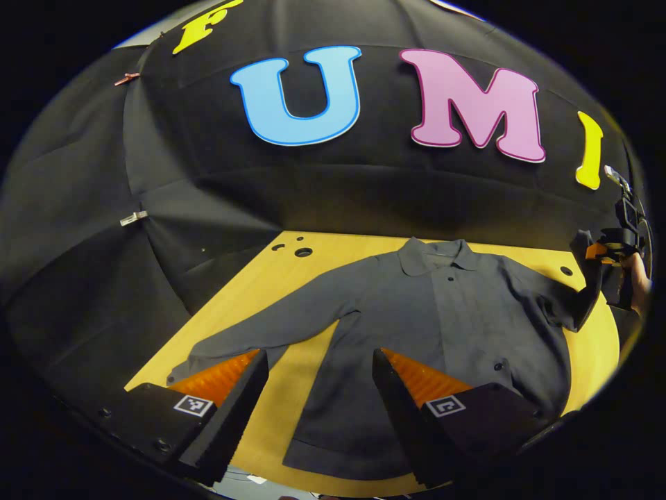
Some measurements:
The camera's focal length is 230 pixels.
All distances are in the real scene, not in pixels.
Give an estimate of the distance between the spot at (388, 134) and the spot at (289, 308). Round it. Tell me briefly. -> I'd say 49 centimeters.
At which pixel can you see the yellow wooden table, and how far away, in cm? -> (294, 278), 55 centimeters
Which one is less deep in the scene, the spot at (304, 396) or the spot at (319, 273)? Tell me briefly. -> That would be the spot at (304, 396).
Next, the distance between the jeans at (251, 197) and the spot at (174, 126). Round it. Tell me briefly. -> I can't spot any jeans.
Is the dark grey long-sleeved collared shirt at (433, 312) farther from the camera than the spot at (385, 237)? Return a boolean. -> false
